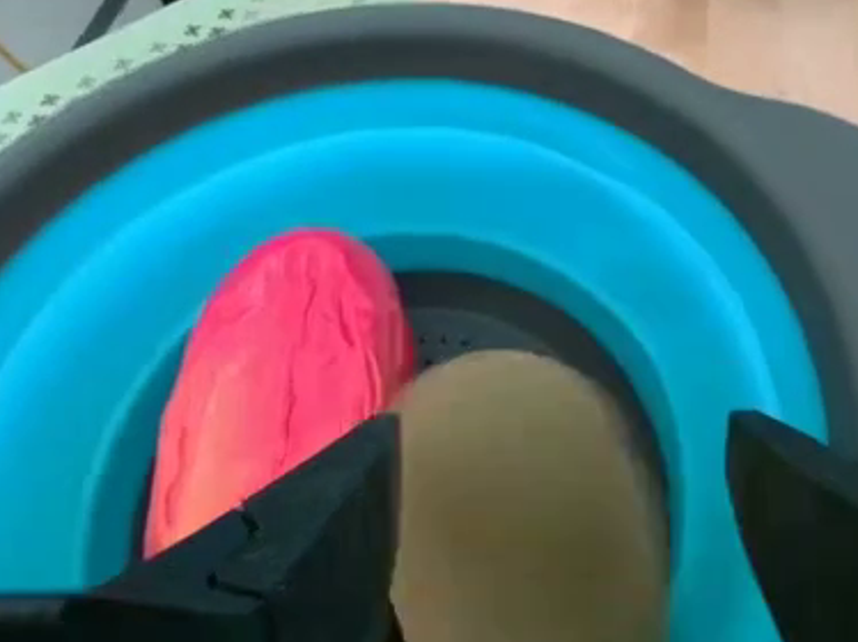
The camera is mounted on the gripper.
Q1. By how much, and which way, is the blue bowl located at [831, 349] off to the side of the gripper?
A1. Right: 4.7cm

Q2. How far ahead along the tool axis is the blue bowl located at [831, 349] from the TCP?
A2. 1.9cm

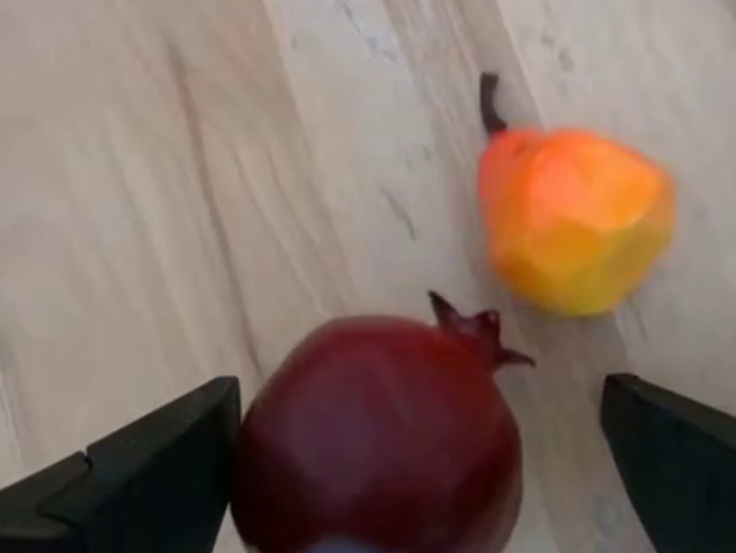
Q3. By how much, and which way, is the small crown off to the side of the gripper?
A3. Right: 1.2cm

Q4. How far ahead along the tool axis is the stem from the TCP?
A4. 3.0cm

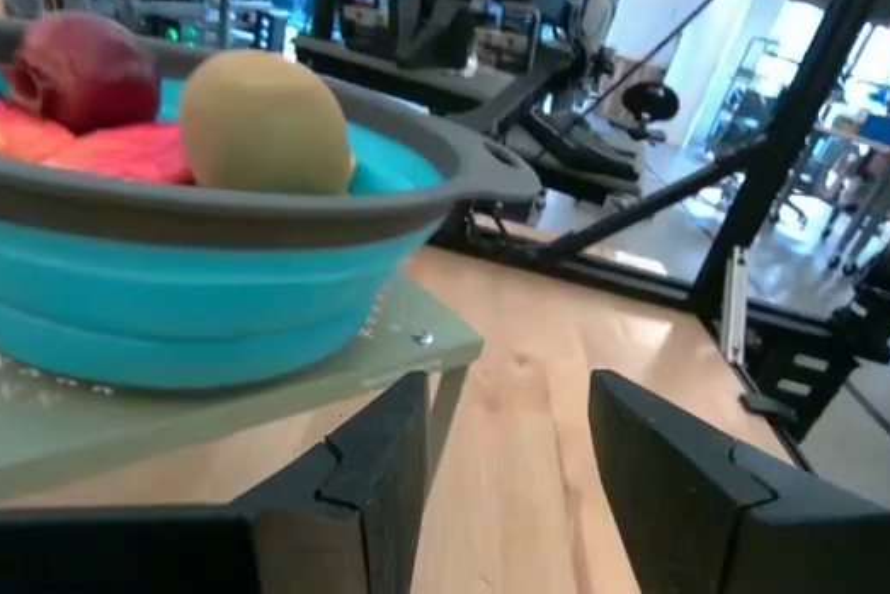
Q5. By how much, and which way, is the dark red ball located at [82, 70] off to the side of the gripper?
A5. Left: 14.8cm

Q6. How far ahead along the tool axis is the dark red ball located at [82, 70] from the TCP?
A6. 12.0cm

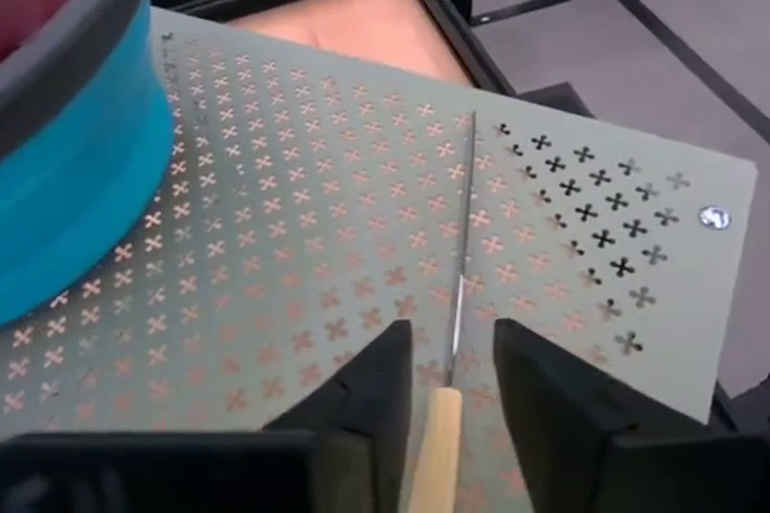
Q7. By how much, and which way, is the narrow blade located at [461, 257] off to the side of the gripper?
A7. Right: 0.8cm

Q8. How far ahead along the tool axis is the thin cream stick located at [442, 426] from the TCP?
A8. 0.6cm

